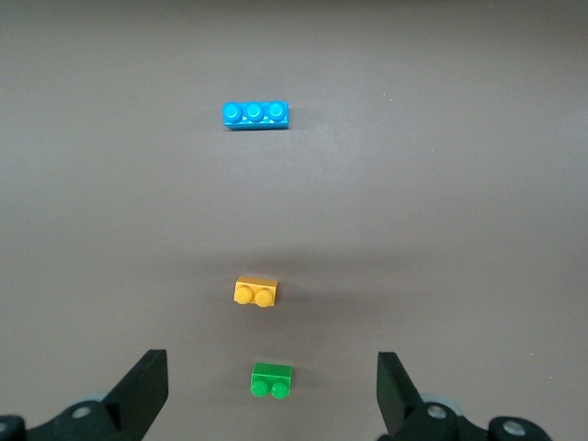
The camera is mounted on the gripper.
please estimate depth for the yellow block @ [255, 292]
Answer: 54.9 cm.
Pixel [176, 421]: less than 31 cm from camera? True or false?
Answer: False.
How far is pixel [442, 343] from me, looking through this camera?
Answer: 59.2 cm.
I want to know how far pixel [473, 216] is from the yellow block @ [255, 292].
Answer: 36.6 cm.
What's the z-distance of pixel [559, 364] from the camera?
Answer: 59.4 cm.
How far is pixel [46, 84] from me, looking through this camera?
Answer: 55.2 cm.
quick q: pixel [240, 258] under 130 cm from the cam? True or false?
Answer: True.
